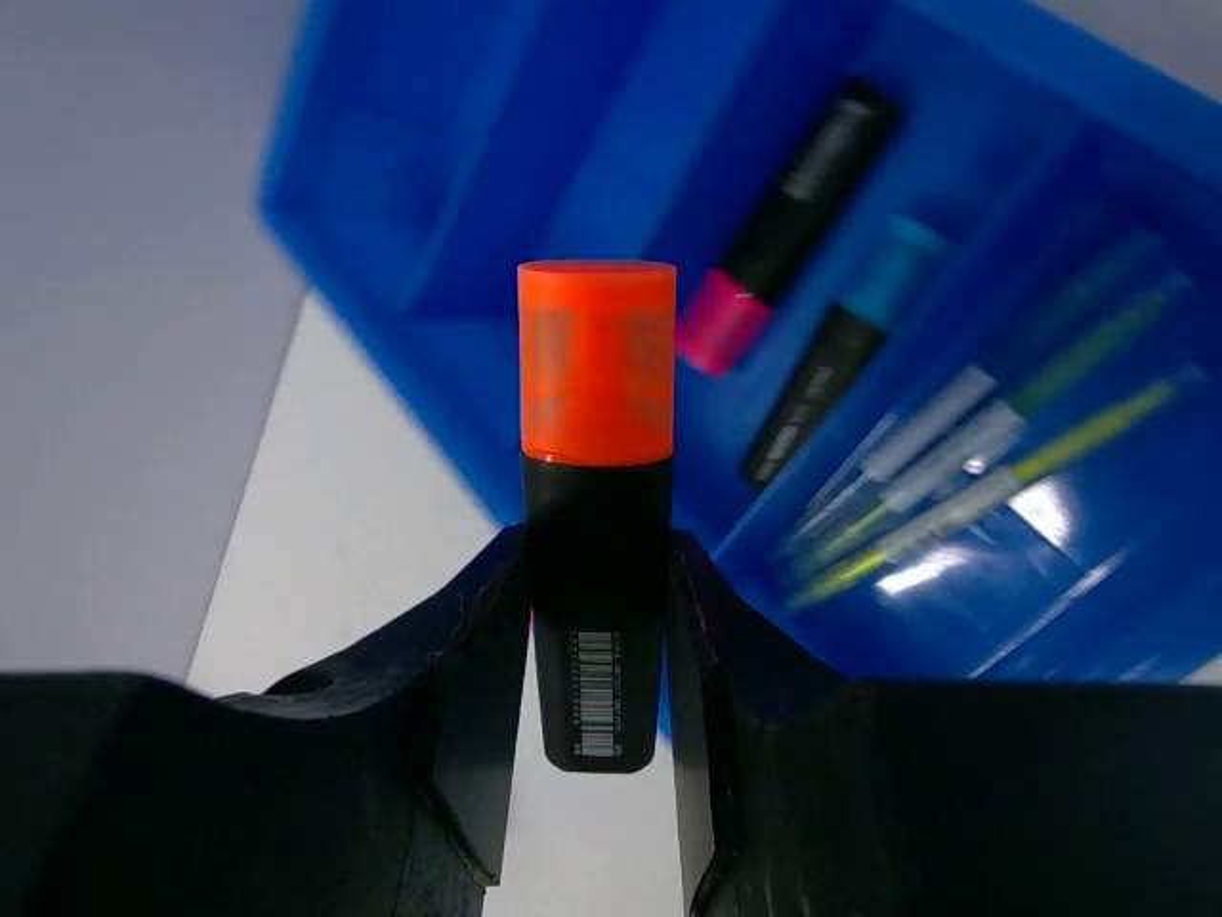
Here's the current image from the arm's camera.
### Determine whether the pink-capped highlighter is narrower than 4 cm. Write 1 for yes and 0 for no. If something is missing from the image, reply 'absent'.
1

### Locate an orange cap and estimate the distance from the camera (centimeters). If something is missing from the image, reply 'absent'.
(596, 392), 12 cm

